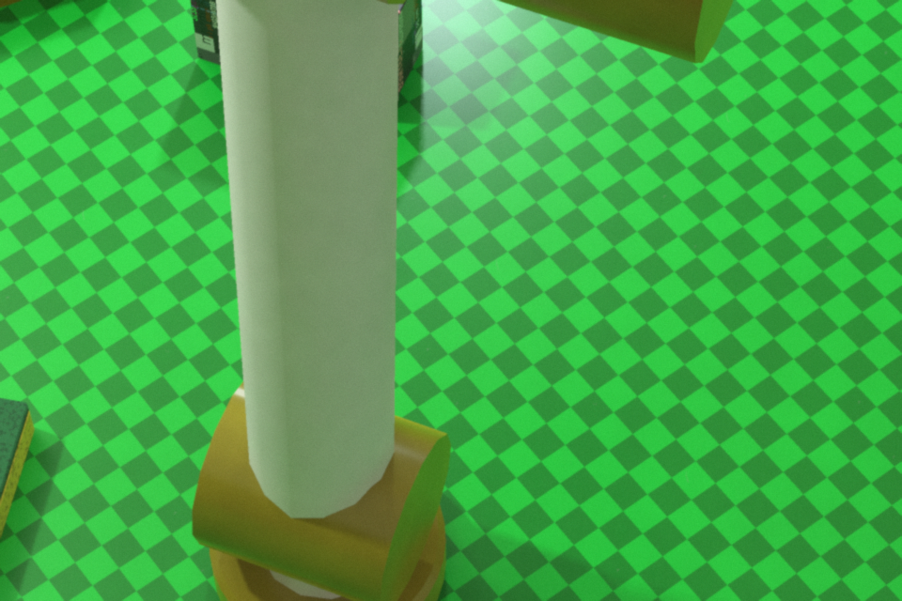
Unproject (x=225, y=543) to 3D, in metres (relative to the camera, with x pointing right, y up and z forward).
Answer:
(-0.122, -0.132, 1.492)

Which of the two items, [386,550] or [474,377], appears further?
[474,377]

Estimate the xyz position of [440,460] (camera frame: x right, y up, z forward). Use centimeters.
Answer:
(-0.6, -8.8, 150.8)

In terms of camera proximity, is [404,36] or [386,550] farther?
[404,36]

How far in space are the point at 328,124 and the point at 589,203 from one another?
0.548m

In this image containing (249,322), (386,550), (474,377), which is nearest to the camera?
(249,322)

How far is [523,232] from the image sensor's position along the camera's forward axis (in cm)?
170.7

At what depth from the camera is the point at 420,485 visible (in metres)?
1.477

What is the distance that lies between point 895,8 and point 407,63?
12.71 inches

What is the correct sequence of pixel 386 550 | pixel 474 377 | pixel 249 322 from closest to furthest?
pixel 249 322 → pixel 386 550 → pixel 474 377

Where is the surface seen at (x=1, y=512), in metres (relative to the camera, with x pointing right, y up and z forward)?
(-0.259, -0.122, 1.589)

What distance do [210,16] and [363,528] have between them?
16.52 inches

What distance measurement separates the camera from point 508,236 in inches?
67.14

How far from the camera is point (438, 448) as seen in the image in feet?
4.894

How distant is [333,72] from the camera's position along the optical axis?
3.807 ft

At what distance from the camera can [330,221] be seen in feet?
4.086

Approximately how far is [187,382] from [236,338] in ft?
0.136

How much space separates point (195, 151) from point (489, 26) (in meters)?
0.210

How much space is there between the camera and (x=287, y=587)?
5.066 feet

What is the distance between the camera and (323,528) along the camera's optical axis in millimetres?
1461

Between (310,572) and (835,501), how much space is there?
32.8 cm

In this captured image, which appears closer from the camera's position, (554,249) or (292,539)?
(292,539)

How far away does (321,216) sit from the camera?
124.1 cm
